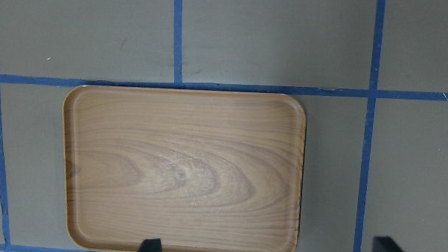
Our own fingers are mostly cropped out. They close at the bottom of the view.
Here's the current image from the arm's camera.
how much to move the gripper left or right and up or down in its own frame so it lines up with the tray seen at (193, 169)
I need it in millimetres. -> left by 73, then down by 38
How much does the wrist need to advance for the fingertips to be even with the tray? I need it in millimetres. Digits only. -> 294
